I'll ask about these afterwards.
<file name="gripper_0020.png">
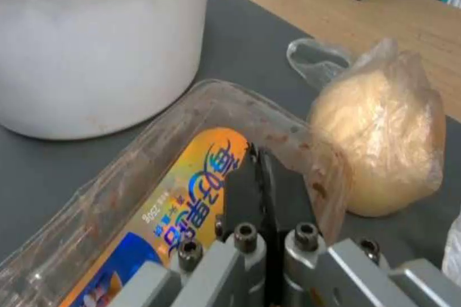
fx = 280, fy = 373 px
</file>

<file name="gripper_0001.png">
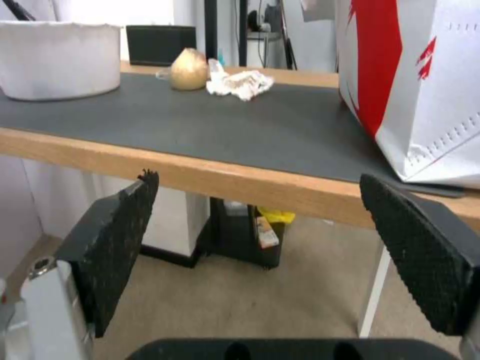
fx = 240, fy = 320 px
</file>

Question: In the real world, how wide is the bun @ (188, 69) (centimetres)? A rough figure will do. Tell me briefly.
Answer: Probably around 7 centimetres.

